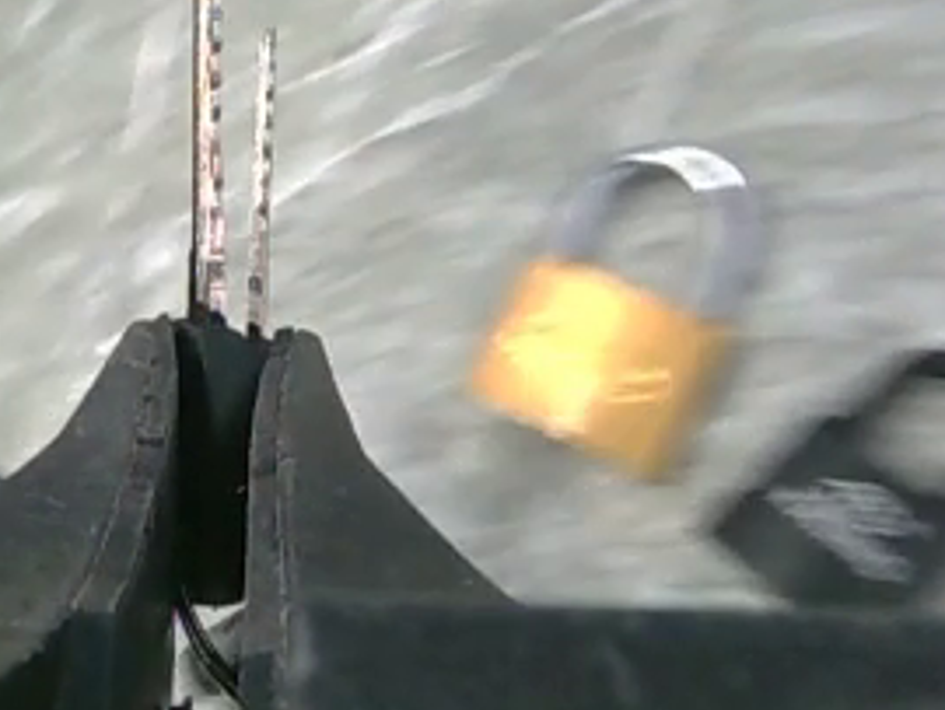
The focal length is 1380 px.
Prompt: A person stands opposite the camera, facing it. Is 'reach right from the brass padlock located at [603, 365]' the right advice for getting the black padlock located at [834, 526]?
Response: no

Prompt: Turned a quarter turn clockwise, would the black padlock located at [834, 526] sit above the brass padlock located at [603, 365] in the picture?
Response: no

